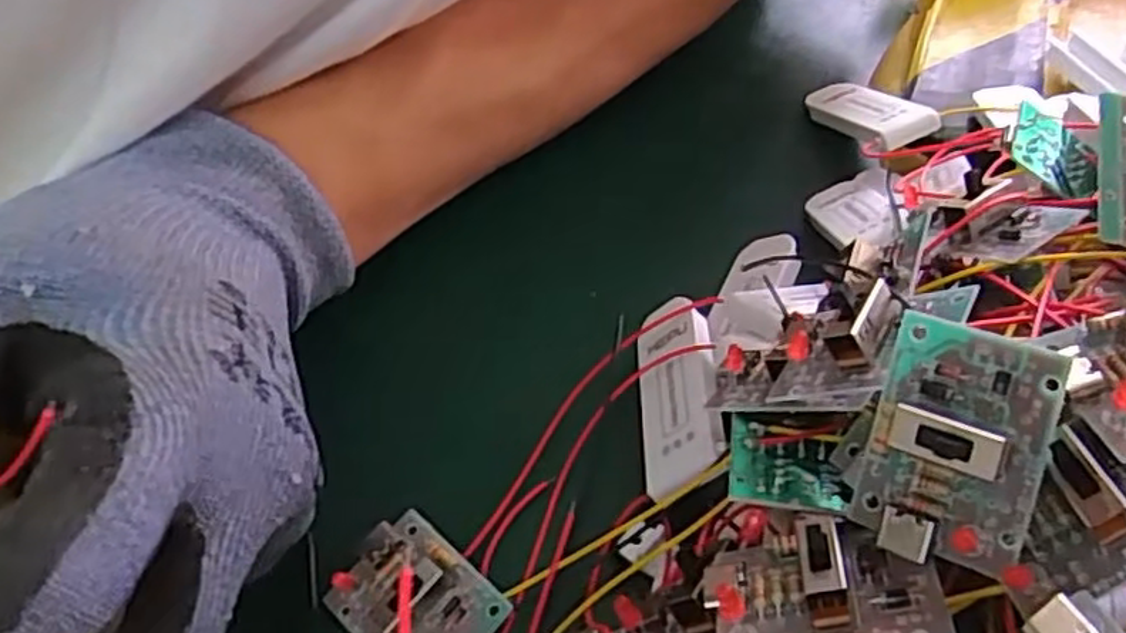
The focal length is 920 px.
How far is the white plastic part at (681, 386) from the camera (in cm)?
22.9
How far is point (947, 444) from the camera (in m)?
0.13
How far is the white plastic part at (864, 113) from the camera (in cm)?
30.6
